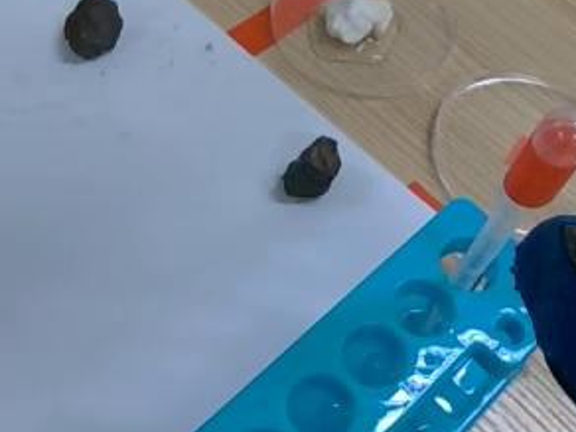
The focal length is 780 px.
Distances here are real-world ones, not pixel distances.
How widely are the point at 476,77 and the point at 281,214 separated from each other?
0.413 ft

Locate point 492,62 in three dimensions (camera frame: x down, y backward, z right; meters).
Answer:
(-0.076, -0.380, 0.101)

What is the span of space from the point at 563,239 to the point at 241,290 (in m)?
0.206

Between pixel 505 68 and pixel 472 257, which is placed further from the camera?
pixel 505 68

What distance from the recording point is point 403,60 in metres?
0.374

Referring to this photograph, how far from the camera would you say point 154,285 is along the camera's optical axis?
30.2 cm

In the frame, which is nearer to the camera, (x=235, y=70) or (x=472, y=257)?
(x=472, y=257)

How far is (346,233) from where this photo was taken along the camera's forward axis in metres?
0.323

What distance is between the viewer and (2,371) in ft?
0.916

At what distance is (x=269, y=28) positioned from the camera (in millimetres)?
376

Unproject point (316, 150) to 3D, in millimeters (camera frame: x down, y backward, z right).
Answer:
(-27, -317, 12)

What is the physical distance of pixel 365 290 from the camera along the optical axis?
0.286 metres

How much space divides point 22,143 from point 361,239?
0.148m

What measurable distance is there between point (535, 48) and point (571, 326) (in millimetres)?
311

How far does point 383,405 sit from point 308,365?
2.9cm

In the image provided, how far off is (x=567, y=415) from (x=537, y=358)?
0.080 ft

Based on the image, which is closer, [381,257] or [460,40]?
[381,257]

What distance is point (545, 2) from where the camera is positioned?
0.405 meters

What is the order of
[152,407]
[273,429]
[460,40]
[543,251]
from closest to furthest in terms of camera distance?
1. [543,251]
2. [273,429]
3. [152,407]
4. [460,40]

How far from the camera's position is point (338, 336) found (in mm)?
278

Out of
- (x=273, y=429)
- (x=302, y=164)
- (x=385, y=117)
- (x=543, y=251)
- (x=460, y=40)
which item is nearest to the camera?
(x=543, y=251)

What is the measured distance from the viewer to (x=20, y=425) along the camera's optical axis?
0.271 metres

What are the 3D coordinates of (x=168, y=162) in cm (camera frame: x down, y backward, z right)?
(-2.3, -33.1, -5.0)
